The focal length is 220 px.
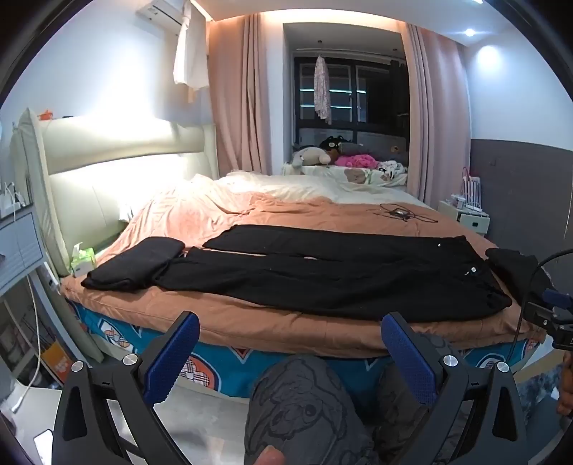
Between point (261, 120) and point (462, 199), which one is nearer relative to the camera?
point (462, 199)

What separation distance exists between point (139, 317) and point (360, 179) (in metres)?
1.90

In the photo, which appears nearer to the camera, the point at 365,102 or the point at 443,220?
the point at 443,220

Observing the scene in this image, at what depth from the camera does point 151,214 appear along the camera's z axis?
0.82m

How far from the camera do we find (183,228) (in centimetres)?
83.9

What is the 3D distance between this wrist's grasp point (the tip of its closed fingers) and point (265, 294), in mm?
335

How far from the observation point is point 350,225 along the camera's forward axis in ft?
2.85

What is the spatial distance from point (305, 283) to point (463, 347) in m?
0.40

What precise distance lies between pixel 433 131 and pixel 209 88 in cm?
208.8

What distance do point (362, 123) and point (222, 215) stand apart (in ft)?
7.57

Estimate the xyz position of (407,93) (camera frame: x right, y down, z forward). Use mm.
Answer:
(1260, -1613, 1614)

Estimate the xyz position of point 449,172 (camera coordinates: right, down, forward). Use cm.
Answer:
(148.5, -68.9, 150.7)

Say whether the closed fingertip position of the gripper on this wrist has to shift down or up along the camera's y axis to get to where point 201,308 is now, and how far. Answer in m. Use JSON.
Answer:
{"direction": "down", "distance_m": 0.090}

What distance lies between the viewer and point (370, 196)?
139.3 cm

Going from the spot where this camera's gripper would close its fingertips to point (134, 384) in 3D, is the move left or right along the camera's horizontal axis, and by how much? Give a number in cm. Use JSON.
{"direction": "left", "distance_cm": 5.3}

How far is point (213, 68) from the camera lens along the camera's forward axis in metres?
1.48

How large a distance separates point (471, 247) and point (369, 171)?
4.593 feet

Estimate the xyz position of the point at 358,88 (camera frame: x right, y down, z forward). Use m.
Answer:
(0.912, -2.019, 2.139)

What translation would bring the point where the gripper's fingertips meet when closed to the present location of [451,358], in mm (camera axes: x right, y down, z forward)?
(67, 10, -69)

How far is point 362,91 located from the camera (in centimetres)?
214.4

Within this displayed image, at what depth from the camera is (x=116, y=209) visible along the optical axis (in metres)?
0.82

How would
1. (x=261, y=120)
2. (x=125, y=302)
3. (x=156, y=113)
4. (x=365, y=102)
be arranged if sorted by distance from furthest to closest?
(x=365, y=102) > (x=261, y=120) > (x=156, y=113) > (x=125, y=302)

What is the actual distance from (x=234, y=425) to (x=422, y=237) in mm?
942

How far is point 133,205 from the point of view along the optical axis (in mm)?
835

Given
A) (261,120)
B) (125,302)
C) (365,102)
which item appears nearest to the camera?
(125,302)

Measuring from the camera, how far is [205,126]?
167.6 cm

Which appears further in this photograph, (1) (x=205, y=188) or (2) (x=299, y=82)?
(2) (x=299, y=82)
